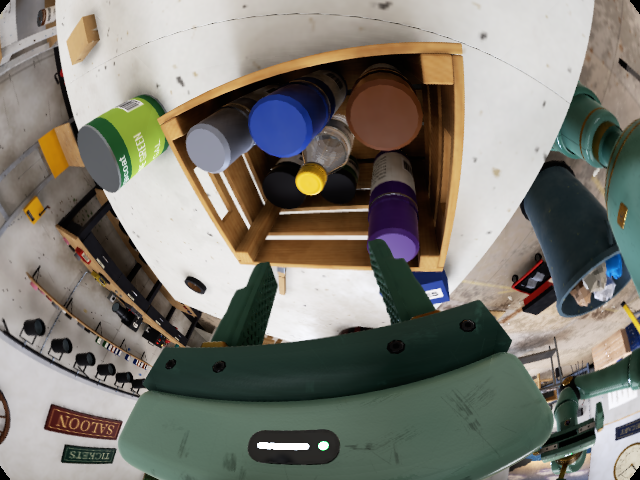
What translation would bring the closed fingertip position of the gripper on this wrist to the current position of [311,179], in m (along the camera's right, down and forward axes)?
(-0.009, -0.078, 0.087)

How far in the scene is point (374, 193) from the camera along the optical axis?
286 millimetres

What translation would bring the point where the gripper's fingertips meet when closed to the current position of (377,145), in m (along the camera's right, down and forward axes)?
(0.043, -0.088, 0.015)

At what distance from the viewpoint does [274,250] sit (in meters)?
0.36

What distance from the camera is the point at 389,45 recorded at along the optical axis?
0.394 ft

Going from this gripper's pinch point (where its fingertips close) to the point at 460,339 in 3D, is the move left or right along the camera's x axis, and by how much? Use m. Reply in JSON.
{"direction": "right", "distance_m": 0.035}

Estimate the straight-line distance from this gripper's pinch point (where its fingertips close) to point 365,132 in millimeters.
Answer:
103

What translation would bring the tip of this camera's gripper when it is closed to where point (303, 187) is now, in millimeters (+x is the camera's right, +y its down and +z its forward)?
(-18, -72, 96)

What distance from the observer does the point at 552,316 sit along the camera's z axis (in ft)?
6.35

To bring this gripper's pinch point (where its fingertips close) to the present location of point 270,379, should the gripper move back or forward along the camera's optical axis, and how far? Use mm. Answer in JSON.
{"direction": "back", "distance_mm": 99}

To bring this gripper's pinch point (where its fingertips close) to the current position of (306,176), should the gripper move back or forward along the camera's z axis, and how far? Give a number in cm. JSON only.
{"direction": "forward", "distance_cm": 8.5}

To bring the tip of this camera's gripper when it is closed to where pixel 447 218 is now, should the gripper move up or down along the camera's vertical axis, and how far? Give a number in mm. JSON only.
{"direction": "up", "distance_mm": 38}

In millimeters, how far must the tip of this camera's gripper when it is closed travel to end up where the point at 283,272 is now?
554

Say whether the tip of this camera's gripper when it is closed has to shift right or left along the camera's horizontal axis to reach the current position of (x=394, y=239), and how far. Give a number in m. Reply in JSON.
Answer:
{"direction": "right", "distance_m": 0.075}

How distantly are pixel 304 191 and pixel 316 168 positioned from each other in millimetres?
29

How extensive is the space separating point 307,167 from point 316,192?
0.03 metres

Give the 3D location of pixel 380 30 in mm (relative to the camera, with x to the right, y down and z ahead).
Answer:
(86, -296, 233)

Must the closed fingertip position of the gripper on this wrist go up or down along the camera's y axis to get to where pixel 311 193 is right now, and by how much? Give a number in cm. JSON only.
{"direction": "up", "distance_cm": 6.6}

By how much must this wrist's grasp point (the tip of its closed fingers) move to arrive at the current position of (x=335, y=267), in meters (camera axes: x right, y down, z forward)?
(0.020, 0.020, 0.159)

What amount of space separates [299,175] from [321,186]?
2.6cm
